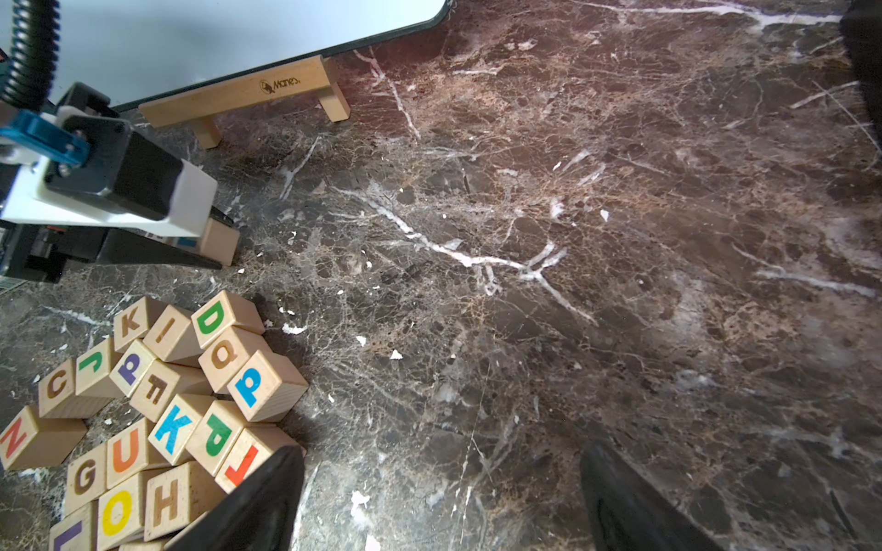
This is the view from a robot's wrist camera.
Which sideways direction should the gripper take to stay clear of the block at (268, 385)?
right
Hey, can you tell me whether the gripper is to the left of the whiteboard at (139, 48)?
no
Moving the wooden easel horizontally to reach the whiteboard at (139, 48): right or left?
left
Which way does the block at (268, 385) have to go in the picture to reach the wooden easel? Up or down?
up
Considering only the image's vertical axis, to reach the block at (268, 385), which way does the whiteboard at (139, 48) need to move?
down
